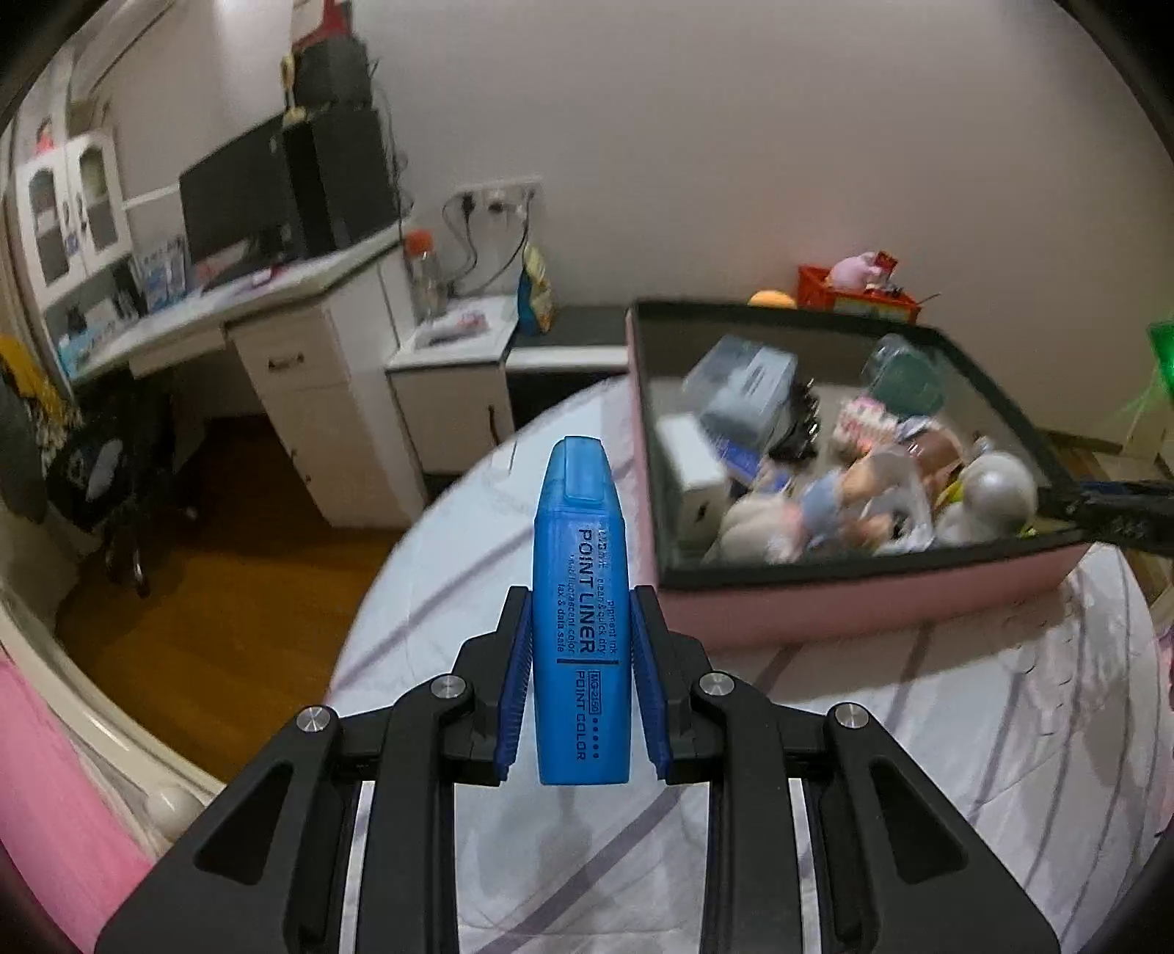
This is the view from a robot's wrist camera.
Does the blue plastic highlighter pen measure wider than 0.054 m across? (Y/N)
N
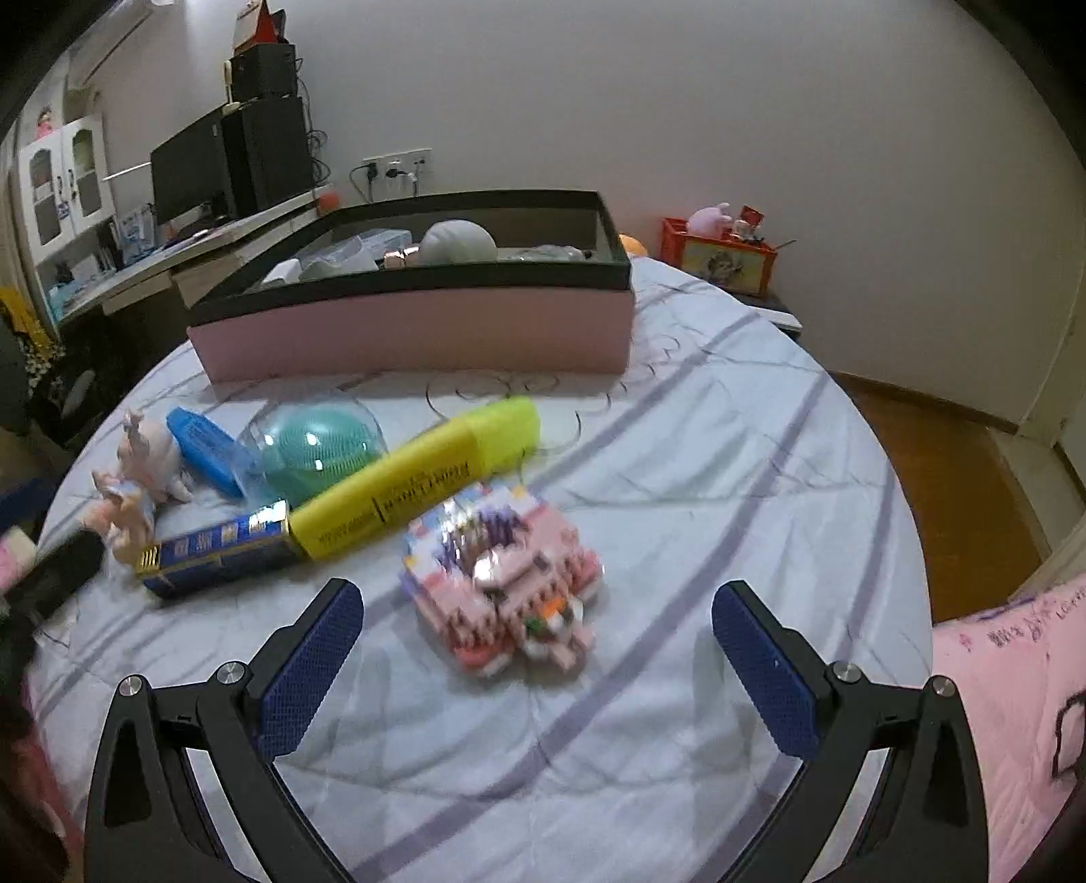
Does the pink toy-brick building model measure wider than 0.03 m across? (Y/N)
Y
